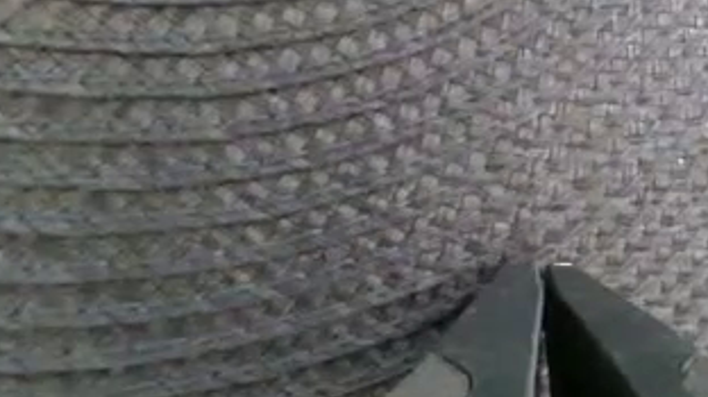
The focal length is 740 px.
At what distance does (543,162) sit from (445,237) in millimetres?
19

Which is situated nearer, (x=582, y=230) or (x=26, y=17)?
(x=26, y=17)

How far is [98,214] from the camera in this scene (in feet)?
0.30

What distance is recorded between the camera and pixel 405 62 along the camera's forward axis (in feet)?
0.33

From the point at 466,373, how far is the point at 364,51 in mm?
47

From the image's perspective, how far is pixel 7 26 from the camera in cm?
8.7

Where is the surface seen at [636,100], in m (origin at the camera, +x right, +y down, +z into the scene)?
(0.044, -0.015, 0.110)

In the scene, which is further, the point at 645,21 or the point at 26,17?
the point at 645,21

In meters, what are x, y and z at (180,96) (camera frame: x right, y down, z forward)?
(-0.020, -0.012, 0.092)

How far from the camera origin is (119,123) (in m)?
0.09

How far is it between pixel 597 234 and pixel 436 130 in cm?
3.1

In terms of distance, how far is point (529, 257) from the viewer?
10.7 centimetres

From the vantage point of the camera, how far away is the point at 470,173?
4.05 inches

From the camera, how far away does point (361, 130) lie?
98 mm

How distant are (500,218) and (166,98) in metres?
0.05

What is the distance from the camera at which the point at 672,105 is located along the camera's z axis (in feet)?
0.36

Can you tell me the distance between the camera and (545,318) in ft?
0.30

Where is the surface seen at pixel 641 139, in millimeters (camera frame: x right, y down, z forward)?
(45, -9, 110)

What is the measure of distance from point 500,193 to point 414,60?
23 mm
